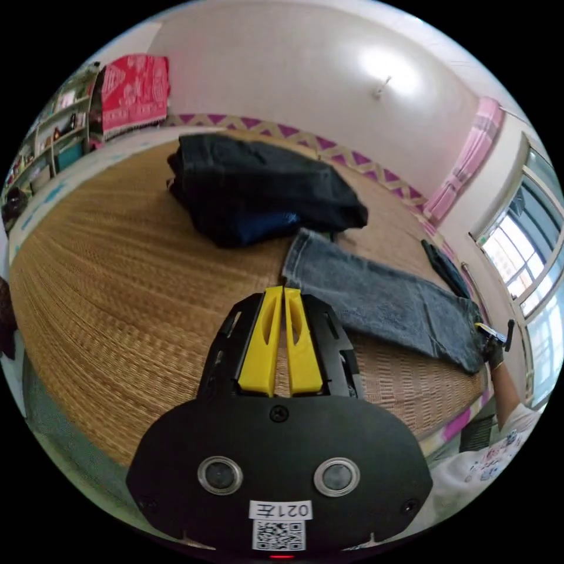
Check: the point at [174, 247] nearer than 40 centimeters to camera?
Yes.

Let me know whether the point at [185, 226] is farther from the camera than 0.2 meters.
Yes.

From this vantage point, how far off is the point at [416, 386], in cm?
23.3 centimeters.

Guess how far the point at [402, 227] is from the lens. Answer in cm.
72.7 centimeters.

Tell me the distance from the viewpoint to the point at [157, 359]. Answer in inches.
5.9 inches.

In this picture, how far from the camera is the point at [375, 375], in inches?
9.0 inches.

